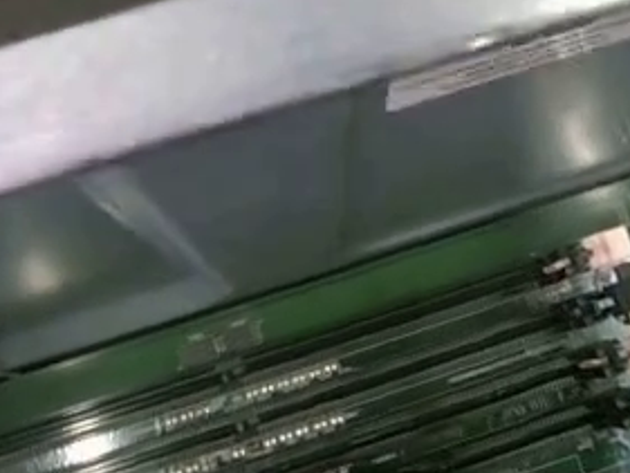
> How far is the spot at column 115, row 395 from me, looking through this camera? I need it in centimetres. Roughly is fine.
19 cm
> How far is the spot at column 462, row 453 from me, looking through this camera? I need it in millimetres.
183 mm
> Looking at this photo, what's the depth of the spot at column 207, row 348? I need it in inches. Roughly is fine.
7 in
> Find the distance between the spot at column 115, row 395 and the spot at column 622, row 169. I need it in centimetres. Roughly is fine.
12 cm
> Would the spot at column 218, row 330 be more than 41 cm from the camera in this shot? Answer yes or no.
no
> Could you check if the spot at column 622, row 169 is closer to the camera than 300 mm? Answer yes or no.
yes
